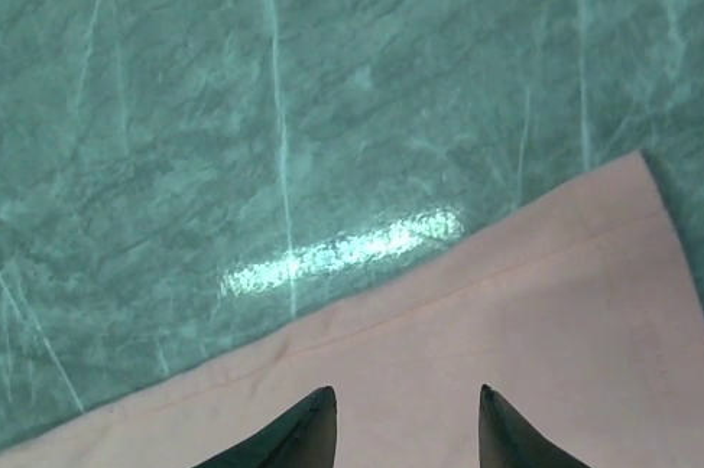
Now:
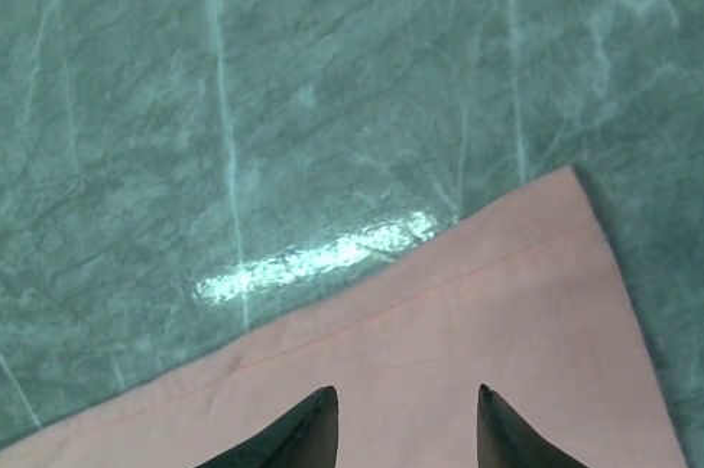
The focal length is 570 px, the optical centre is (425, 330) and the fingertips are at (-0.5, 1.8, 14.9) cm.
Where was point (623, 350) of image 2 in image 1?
[687, 344]
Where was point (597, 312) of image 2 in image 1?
[661, 305]
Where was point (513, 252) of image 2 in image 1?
[574, 240]
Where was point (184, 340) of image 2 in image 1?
[229, 326]
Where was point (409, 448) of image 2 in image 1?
[458, 441]
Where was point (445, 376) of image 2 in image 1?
[498, 368]
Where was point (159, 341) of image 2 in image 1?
[204, 327]
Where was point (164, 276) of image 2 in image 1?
[211, 262]
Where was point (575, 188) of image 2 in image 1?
[643, 175]
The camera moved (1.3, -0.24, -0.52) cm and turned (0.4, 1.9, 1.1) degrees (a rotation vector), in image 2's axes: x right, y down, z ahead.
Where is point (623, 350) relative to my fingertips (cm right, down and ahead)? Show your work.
Same point in image 1: (687, 344)
Lens distortion: small
With the camera's turn undone = (687, 344) rotated by (-0.4, -1.9, -1.1) degrees = (665, 343)
Parallax in x = 665 - 623 = 42 px
Pixels from centre = 665 - 425 = 240 px
Depth = (focal length * move right - pixels from centre * move ahead) / parallax = (570 * 1.3 - 240 * (-0.52)) / 42 = (741 - (-124.8)) / 42 = 865.8 / 42 = 20.6 cm
Right of the camera = (x - centre x) * depth / focal length = (623 - 425) * 20.6 / 570 = 7.2 cm
Down from the camera = (y - centre y) * depth / focal length = (350 - 330) * 20.6 / 570 = 0.7 cm
Offset = (right, down, depth) - fingertips = (7.2, 0.7, 20.6) - (-0.5, 1.8, 14.9) = (7.7, -1.1, 5.7) cm
Is that point where the fingertips would close? no
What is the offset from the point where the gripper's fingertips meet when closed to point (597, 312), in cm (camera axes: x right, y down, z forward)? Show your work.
Same point in image 1: (661, 305)
Lens distortion: small
With the camera's turn undone = (661, 305) rotated by (-0.4, -1.9, -1.1) degrees = (639, 305)
Parallax in x = 639 - 597 = 42 px
Pixels from centre = 639 - 425 = 214 px
Depth = (focal length * move right - pixels from centre * move ahead) / parallax = (570 * 1.3 - 214 * (-0.52)) / 42 = (741 - (-111.28)) / 42 = 852.28 / 42 = 20.3 cm
Right of the camera = (x - centre x) * depth / focal length = (597 - 425) * 20.3 / 570 = 6.1 cm
Down from the camera = (y - centre y) * depth / focal length = (312 - 330) * 20.3 / 570 = -0.6 cm
Offset = (right, down, depth) - fingertips = (6.1, -0.6, 20.3) - (-0.5, 1.8, 14.9) = (6.6, -2.4, 5.4) cm
Is that point where the fingertips would close? no
